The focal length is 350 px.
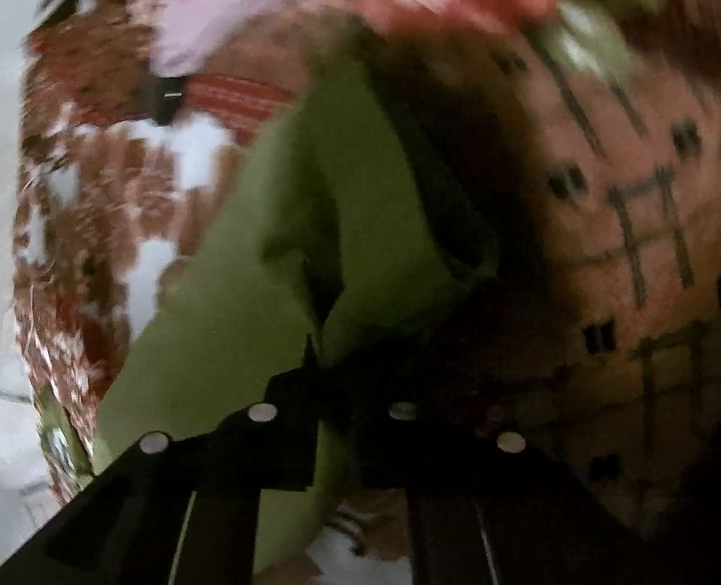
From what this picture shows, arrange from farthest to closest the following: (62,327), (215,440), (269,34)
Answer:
(62,327)
(269,34)
(215,440)

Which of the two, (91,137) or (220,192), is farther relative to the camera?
(91,137)

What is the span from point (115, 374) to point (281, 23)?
1.274 ft

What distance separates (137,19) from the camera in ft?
0.720

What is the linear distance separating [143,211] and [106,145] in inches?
4.77

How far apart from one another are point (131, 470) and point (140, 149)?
0.980ft

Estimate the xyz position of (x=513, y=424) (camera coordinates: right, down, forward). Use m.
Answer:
(0.056, 0.049, 0.114)

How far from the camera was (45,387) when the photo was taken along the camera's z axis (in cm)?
54.1

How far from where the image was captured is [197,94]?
200 mm

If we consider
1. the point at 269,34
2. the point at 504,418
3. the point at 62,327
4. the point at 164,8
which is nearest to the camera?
the point at 504,418

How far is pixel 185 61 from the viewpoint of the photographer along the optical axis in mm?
197

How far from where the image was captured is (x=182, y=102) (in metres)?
0.211

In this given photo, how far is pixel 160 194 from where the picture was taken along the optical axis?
0.784ft

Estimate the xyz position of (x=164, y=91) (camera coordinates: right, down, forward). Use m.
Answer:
(-0.162, -0.165, 0.223)

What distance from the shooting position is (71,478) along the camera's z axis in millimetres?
564

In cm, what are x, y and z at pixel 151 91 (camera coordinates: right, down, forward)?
(-18.3, -17.6, 23.1)

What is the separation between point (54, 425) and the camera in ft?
1.813

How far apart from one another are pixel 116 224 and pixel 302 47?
0.852 ft

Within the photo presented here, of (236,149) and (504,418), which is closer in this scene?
(504,418)

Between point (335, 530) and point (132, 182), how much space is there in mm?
323

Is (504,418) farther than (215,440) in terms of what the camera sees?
Yes

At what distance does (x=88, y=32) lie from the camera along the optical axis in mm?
240

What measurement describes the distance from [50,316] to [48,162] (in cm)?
27.1
